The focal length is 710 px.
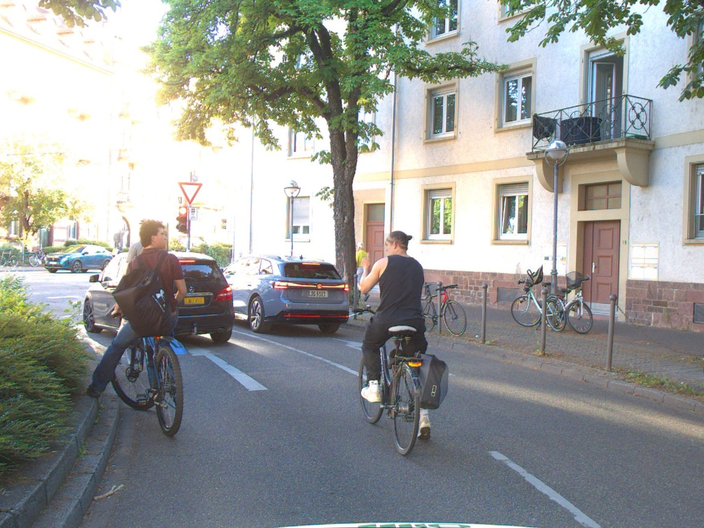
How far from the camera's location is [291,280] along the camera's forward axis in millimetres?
13757

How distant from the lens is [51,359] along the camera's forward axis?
5.94 metres

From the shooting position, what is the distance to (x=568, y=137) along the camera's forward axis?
1692 cm

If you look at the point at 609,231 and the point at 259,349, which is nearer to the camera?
the point at 259,349

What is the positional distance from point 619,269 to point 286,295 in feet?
27.2

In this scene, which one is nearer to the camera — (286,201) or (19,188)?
(286,201)

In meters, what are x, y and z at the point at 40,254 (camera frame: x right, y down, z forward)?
(-21.95, -0.65, 50.92)

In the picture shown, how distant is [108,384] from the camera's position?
6.53 meters

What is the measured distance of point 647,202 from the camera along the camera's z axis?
15.9 meters

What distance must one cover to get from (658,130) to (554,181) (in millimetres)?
2941

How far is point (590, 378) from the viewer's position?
961cm

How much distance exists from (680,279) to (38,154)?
49.5 m

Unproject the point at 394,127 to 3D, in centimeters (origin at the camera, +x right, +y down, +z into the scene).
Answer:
(140, -430, 2351)

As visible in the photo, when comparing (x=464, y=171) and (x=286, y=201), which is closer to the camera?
(x=464, y=171)

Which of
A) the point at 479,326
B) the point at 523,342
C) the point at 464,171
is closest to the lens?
the point at 523,342

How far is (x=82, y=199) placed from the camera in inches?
1934

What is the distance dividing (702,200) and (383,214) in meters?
13.0

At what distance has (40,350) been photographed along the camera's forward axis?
19.0 ft

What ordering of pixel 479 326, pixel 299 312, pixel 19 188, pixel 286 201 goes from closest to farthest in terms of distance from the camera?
pixel 299 312 < pixel 479 326 < pixel 286 201 < pixel 19 188

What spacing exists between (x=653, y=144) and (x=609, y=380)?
827 cm

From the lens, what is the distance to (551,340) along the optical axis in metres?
13.0

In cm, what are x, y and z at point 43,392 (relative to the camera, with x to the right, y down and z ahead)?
(-211, 84, 495)

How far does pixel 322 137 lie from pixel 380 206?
5329 millimetres
